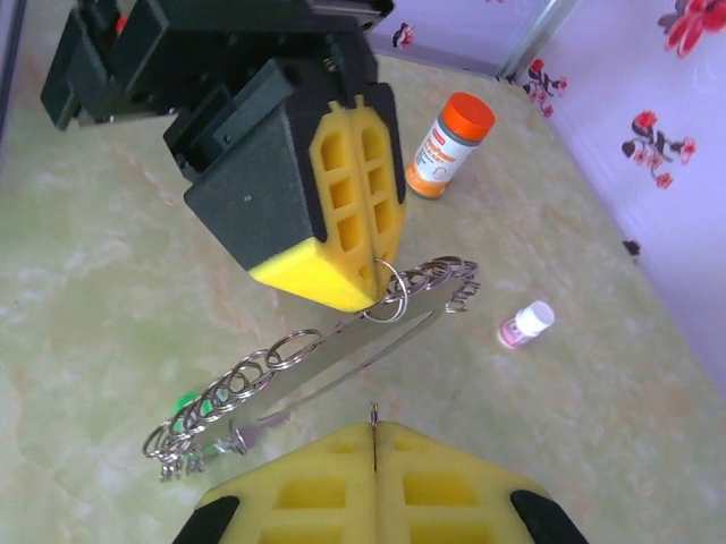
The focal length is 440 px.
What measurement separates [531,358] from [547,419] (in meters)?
0.06

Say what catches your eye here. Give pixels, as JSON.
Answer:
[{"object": "keyring", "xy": [276, 359]}]

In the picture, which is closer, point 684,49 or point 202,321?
point 202,321

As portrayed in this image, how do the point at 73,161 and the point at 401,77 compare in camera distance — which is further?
the point at 401,77

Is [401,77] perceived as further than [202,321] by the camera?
Yes

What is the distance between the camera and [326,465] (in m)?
0.07

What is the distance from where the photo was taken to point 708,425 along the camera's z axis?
48.3cm

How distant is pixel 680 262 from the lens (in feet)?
1.91

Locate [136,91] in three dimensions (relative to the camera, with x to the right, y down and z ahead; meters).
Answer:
(-0.055, -0.043, 0.104)

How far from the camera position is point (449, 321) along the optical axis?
0.42 meters

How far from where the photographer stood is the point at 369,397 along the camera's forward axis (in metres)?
0.35

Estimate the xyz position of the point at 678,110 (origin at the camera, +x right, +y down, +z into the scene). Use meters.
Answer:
(0.418, -0.217, 0.584)

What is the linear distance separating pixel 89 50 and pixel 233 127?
0.04 metres

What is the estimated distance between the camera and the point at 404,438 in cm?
8.3

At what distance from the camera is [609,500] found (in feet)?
1.25

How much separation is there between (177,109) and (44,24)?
439mm

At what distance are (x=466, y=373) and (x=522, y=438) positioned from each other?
72mm

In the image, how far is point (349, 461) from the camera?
74 mm
